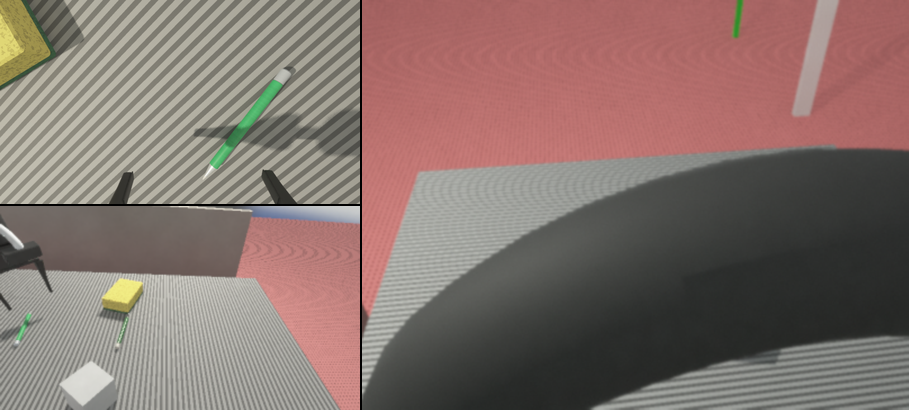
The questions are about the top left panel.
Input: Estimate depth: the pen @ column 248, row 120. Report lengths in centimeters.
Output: 16.6 cm
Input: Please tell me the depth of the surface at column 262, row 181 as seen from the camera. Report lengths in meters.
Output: 0.181 m
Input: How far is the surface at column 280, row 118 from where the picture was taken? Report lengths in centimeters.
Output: 17.3 cm
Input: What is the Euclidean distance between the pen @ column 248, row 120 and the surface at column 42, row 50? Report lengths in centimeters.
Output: 18.4 cm
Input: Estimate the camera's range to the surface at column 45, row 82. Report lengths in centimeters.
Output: 18.5 cm
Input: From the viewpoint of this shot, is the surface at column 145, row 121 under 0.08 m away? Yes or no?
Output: No
